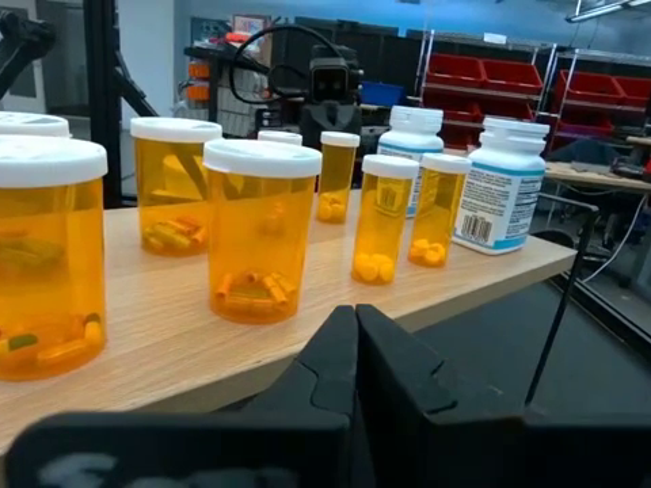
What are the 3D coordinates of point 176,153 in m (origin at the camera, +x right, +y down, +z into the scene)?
(-0.072, -0.043, 0.208)

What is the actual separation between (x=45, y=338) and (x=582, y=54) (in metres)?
5.533

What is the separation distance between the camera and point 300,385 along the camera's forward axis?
0.065 meters

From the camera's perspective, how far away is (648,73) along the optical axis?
14.917ft

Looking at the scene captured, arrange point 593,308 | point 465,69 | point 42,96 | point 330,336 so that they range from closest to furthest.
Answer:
point 330,336, point 593,308, point 465,69, point 42,96

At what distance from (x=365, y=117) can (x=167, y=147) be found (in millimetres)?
373

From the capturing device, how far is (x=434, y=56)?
4286 mm

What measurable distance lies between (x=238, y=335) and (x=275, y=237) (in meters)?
0.039

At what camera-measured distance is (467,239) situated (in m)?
0.291

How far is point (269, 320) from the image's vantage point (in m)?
0.173

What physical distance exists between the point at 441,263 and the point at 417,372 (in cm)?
19.3

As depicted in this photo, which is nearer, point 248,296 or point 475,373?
point 248,296

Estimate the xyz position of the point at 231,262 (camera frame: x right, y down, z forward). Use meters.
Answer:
(-0.036, 0.007, 0.166)

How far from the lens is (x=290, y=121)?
0.538 meters

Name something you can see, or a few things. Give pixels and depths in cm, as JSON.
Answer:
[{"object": "large orange bottles", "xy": [18, 251], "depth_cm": 11.4}]

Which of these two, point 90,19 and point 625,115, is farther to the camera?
point 625,115

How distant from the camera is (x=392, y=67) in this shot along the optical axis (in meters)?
4.454

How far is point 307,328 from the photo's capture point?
172 mm
